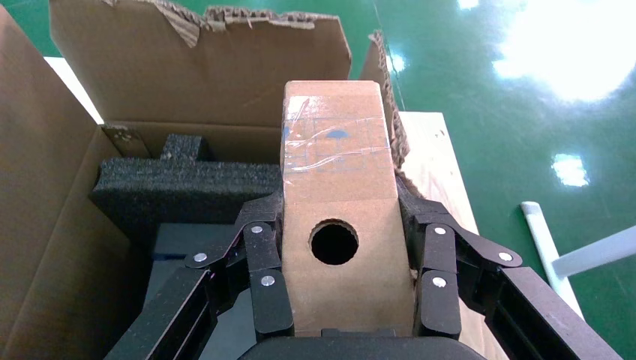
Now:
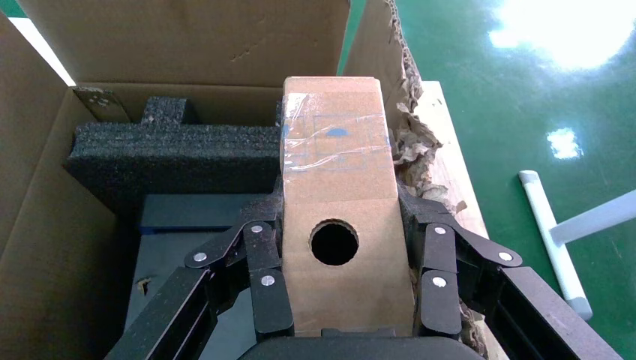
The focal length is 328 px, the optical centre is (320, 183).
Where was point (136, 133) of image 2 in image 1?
[155, 168]
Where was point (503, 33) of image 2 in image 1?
[505, 67]
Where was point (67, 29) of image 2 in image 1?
[103, 78]
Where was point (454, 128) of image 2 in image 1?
[457, 159]
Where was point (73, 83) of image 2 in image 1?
[102, 121]
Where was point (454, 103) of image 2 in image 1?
[456, 133]
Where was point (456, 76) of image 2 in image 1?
[459, 108]
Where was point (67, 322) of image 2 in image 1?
[82, 341]
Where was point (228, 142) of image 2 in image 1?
[238, 178]
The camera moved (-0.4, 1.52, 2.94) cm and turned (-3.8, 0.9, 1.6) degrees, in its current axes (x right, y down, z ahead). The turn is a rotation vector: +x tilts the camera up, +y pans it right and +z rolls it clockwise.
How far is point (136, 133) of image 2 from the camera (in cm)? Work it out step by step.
In image 1: (155, 168)
Lens distortion: small
Without the rotation = (155, 168) rotated by (3.8, -0.9, -1.6) degrees = (147, 151)
Parallax in y = 151 - 133 = 18 px
Pixels from centre = 151 - 183 = -32 px
Depth = (focal length × move down - pixels from centre × move ahead) / parallax = (328 × 1.52 - (-32) × 2.94) / 18 = (498.56 - (-94.08)) / 18 = 592.64 / 18 = 32.9 cm
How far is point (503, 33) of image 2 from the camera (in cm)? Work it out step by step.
In image 1: (505, 67)
Lens distortion: small
Without the rotation = (505, 67) rotated by (3.8, -0.9, -1.6) degrees = (499, 38)
Parallax in y = 38 - 33 = 5 px, too small to triangulate
Depth ≈ 172.2 cm
